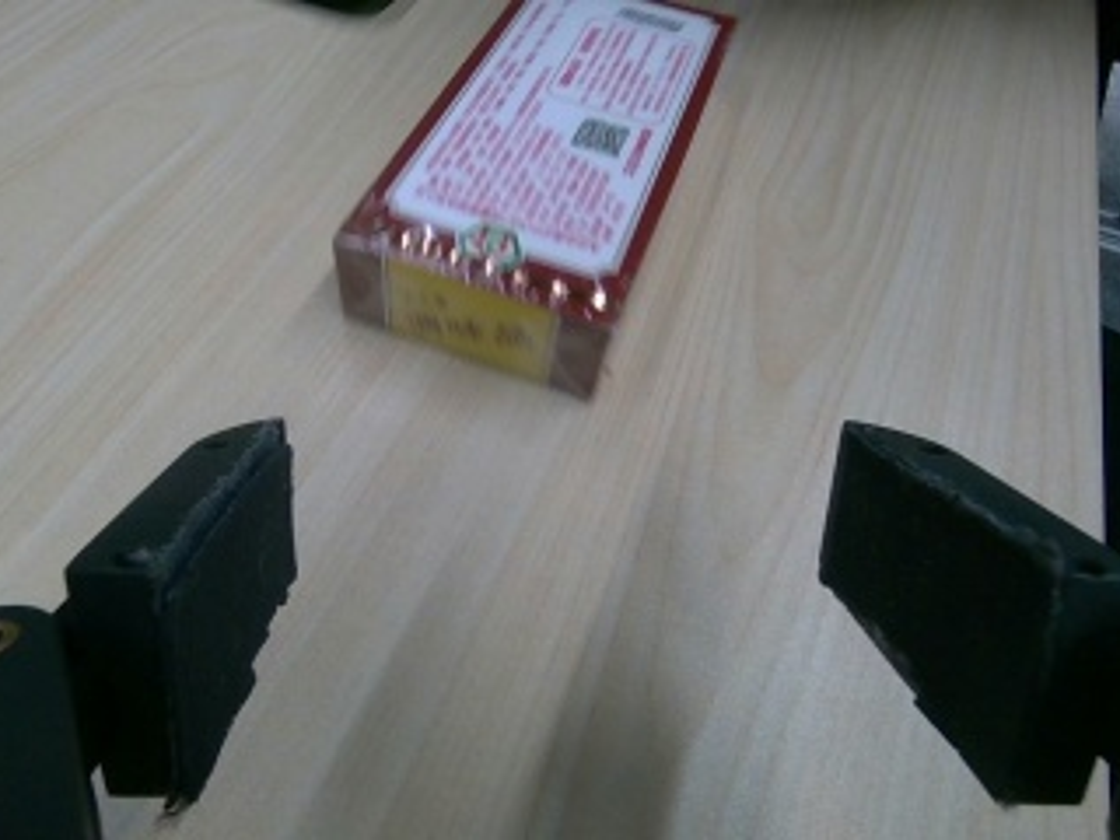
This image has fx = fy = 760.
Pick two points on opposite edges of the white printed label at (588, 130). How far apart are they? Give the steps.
Actual span ≈ 4.9 cm
Endpoints: (471, 81), (659, 160)
Span in the image = √((659 - 471)² + (160 - 81)²) = 204 px
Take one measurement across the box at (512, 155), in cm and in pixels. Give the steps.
Actual span ≈ 5.6 cm
Endpoints: (422, 121), (657, 212)
Span in the image = √((657 - 422)² + (212 - 121)²) = 252 px
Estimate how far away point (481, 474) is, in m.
0.151
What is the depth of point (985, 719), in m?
0.072
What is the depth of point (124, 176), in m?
0.191
